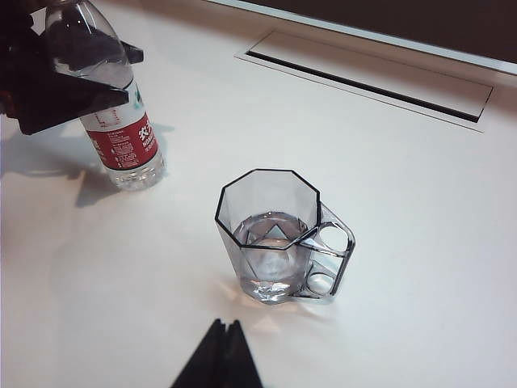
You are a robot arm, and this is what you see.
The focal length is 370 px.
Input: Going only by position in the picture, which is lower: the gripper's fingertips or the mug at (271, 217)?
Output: the gripper's fingertips
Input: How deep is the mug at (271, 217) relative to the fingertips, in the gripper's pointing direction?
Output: 20.8 cm
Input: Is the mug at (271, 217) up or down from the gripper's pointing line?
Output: down
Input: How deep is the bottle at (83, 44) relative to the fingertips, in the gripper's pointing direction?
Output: 25.9 cm
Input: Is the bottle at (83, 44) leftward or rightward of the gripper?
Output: left
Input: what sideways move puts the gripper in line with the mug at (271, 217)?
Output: 1.2 cm right
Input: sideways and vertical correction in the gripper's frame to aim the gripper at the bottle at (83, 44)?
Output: 14.5 cm left, then 2.7 cm up
